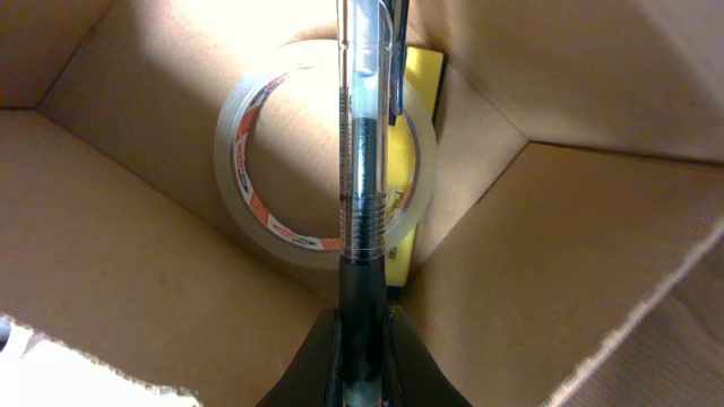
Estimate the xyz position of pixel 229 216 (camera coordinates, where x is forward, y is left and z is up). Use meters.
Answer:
(0.174, 0.061, -0.007)

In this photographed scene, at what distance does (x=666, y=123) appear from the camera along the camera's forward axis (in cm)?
10.2

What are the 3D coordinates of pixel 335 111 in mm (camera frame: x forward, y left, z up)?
(168, 11, 42)

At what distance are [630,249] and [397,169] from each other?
8.7 centimetres

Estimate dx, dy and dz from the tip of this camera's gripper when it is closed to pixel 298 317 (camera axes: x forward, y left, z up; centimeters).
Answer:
(6.4, 2.6, -1.5)

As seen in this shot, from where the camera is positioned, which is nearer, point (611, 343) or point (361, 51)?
point (361, 51)

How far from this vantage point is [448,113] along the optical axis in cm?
17.5

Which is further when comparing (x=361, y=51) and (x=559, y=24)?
(x=559, y=24)

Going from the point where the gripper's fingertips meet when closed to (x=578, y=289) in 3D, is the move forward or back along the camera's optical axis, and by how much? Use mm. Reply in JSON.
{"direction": "forward", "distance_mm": 18}

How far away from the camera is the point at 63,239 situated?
10.2 cm

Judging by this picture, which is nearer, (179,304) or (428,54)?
(179,304)

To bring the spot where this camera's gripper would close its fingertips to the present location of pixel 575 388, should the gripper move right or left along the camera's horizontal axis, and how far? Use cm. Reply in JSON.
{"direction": "right", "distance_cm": 5.8}

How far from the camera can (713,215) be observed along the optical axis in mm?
93

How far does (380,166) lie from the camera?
0.251 ft

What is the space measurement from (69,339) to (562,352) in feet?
0.406

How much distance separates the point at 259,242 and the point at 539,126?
5.39 inches

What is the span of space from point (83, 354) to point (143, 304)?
0.081 feet

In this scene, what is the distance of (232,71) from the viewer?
0.519 ft

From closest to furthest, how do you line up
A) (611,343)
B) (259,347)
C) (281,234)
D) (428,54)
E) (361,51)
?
(361,51) < (611,343) < (259,347) < (428,54) < (281,234)

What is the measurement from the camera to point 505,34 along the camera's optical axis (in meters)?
0.121

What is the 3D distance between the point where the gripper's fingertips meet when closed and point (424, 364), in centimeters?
3.1

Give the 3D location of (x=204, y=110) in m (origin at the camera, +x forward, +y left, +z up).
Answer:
(0.161, 0.068, 0.040)

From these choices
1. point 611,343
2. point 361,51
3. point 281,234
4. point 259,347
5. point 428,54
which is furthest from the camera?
point 281,234

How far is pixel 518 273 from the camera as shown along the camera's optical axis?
0.451ft

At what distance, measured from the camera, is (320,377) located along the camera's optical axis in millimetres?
63

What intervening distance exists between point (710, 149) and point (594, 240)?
1.50 inches

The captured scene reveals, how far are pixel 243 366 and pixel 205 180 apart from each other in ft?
0.300
